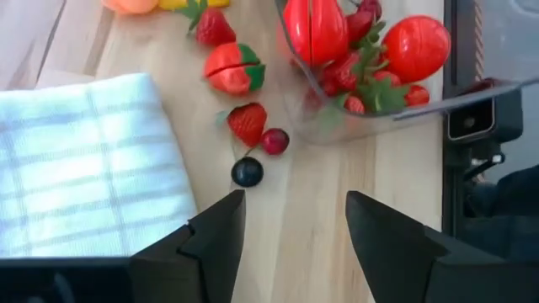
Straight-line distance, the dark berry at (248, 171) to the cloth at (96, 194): 10.8 centimeters.
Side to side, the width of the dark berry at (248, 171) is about 2.4 centimeters.
